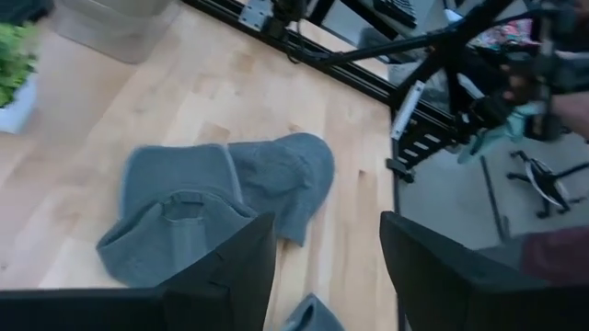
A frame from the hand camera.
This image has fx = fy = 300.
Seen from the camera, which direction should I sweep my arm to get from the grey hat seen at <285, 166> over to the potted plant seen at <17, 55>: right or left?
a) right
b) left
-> b
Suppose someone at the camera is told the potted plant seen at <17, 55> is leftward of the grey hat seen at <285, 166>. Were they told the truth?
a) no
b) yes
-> b
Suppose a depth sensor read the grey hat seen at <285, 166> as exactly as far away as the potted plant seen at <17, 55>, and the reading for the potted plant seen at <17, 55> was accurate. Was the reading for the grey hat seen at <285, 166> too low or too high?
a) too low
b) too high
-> a
